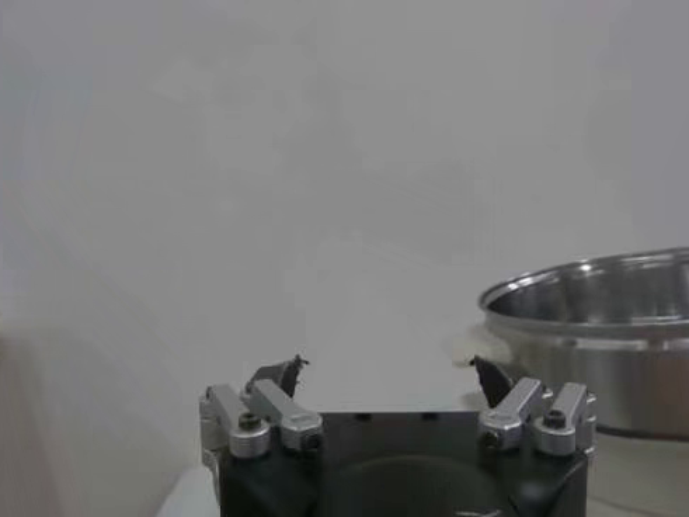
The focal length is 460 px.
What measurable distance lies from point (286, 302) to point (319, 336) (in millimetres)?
70

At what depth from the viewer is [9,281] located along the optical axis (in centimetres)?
62.9

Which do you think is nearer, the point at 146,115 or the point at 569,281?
the point at 569,281

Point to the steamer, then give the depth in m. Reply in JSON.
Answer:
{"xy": [657, 339], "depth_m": 0.276}

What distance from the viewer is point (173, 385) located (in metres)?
0.666

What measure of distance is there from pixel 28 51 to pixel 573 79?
0.745 meters

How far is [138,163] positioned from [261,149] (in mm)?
165

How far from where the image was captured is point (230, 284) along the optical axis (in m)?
0.662

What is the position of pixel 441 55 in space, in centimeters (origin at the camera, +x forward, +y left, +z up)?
(65.1, -13.8, 28.8)

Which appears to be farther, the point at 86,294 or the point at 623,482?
the point at 86,294

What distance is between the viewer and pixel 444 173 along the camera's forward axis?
0.672 metres

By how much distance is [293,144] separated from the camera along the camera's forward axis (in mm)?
650

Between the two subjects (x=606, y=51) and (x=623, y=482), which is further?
(x=606, y=51)

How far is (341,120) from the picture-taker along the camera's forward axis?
0.652 metres

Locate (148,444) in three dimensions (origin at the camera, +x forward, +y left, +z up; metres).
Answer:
(0.673, 0.282, -0.267)

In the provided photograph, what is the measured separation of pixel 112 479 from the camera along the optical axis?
2.201ft

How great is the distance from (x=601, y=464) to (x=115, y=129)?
2.152 feet

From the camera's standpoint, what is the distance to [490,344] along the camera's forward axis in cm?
37.6
